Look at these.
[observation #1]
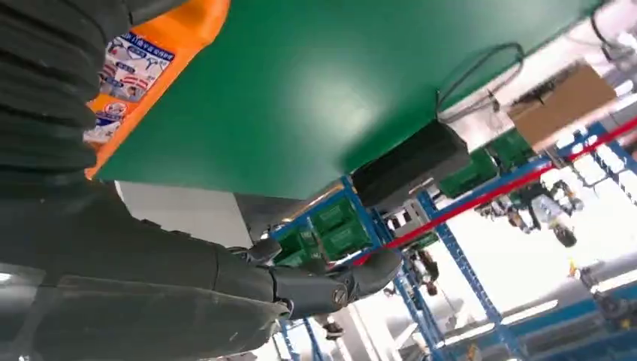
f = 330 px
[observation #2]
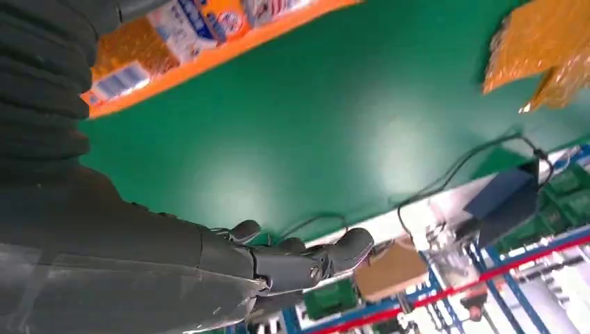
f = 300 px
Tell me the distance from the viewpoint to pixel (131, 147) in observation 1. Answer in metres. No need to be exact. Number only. 0.37
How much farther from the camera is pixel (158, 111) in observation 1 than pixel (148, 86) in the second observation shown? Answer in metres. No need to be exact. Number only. 0.15
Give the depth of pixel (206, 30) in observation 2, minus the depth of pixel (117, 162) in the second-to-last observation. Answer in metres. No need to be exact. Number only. -0.21
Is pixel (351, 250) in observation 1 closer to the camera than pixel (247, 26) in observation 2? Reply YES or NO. NO
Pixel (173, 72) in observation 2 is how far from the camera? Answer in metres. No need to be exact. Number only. 0.18
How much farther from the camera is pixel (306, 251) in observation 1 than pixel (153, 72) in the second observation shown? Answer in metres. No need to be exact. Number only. 1.89
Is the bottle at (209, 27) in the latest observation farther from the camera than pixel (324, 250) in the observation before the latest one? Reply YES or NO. NO
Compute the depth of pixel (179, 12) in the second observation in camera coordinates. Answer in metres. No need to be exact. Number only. 0.16
